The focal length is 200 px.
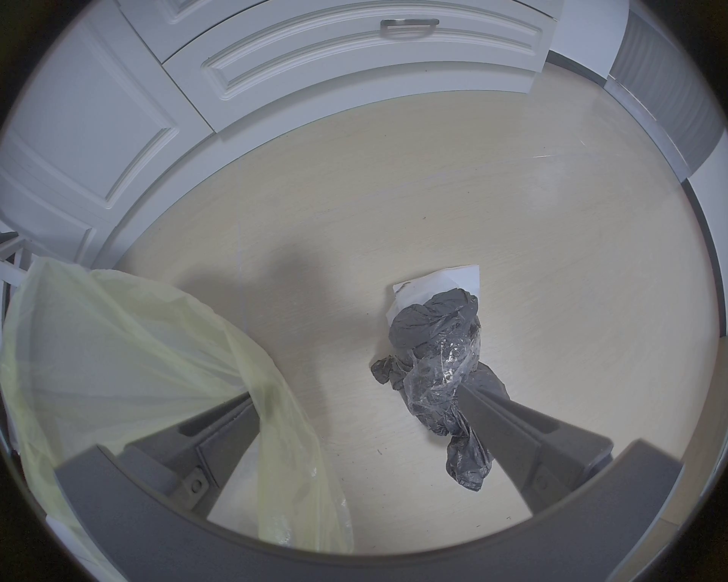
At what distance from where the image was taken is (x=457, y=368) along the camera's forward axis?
0.423 ft

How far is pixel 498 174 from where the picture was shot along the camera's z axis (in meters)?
0.241

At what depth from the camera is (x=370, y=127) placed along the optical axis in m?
0.299

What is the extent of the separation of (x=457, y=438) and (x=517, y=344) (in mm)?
131

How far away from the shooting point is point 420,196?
0.812ft

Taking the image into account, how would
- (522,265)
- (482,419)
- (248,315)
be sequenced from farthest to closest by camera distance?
(248,315)
(522,265)
(482,419)

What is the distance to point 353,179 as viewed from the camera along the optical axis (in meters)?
0.271

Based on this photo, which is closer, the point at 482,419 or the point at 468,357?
the point at 482,419

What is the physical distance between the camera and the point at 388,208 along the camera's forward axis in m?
0.250

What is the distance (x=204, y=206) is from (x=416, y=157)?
41.6 centimetres

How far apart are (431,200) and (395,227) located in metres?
0.066

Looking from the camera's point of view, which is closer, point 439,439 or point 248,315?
point 439,439

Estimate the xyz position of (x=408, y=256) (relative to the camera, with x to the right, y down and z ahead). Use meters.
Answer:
(0.054, -0.042, 0.231)

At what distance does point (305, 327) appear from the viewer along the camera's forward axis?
0.232 metres

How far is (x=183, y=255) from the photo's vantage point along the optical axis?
0.295 meters

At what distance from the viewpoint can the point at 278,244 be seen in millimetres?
266

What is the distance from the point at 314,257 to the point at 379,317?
114 millimetres

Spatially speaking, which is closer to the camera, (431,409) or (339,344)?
(431,409)

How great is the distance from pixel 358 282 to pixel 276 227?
156 millimetres

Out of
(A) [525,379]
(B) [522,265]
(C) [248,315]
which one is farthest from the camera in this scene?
(C) [248,315]

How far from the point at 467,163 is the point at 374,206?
0.554 ft

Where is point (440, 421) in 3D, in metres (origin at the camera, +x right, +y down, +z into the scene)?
(0.060, 0.101, 0.130)

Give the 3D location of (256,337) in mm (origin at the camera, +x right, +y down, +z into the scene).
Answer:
(-144, 61, 240)
